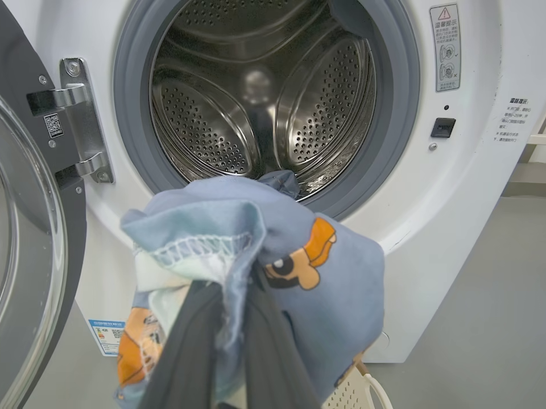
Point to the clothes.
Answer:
(272,249)

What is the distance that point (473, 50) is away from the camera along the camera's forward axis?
0.969 ft

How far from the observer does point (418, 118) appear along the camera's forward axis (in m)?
0.33

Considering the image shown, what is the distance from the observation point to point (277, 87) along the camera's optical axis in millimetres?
605

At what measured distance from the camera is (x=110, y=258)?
0.37 meters

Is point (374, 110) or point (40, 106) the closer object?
point (40, 106)

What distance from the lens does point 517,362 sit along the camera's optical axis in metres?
0.61

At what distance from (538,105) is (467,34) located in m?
0.11

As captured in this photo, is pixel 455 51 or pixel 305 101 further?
pixel 305 101

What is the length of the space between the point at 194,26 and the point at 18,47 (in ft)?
1.28

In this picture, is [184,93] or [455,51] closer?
[455,51]

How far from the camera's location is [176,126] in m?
0.65

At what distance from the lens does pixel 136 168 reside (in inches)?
12.83

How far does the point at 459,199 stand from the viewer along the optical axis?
36.9cm

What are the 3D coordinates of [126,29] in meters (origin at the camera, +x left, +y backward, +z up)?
(0.141, -0.247, 0.170)

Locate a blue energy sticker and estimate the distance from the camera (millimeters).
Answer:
[105, 334], 453 millimeters

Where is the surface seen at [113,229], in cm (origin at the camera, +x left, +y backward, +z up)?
(21.0, -34.7, -3.4)

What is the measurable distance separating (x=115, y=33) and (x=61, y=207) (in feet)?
0.62

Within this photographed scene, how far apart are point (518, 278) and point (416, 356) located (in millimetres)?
460
